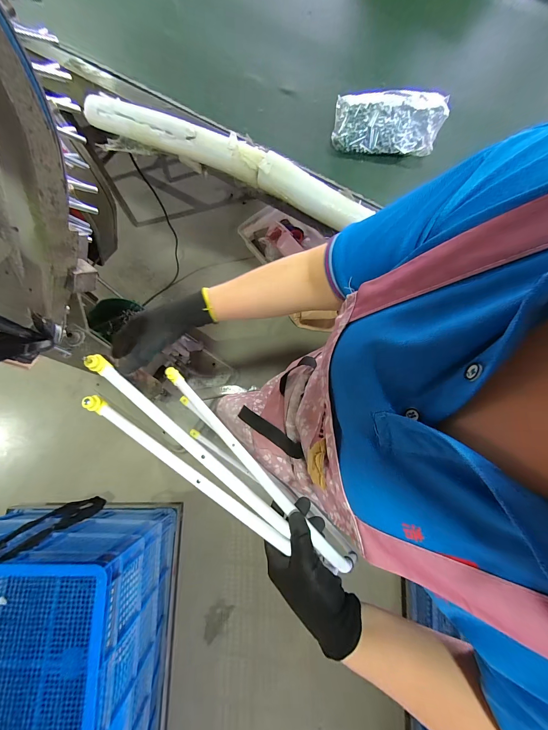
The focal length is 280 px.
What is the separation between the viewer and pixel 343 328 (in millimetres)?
257

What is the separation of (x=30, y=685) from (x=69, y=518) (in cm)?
71.3

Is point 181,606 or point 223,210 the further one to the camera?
point 223,210

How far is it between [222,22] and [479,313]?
45.62 inches

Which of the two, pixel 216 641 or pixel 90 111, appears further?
pixel 216 641

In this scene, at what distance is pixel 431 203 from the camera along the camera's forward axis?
23.6 cm

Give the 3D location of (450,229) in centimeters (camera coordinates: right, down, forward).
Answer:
(12.8, -9.9, 20.5)

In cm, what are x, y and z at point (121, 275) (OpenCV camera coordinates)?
(-84.9, -49.8, 157.9)

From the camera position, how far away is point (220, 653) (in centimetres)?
118.4

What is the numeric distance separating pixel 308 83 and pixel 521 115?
0.877m

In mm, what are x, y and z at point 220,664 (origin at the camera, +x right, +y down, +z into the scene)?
(-221, 1244, 1173)

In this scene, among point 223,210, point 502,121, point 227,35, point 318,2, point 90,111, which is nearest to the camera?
point 90,111

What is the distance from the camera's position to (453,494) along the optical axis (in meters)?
0.176

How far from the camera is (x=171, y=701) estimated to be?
1.060m

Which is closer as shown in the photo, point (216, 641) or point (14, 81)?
point (14, 81)

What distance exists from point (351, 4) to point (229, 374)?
4.528ft

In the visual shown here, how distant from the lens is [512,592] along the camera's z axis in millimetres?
157

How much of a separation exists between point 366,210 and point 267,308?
0.476 meters

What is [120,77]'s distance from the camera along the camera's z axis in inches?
29.91

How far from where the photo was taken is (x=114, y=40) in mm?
1143

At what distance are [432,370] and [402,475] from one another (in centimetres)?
7.6

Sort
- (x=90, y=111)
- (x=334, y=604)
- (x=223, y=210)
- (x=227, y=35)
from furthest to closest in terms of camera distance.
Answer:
(x=223, y=210)
(x=227, y=35)
(x=90, y=111)
(x=334, y=604)

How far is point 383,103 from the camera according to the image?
0.709 meters
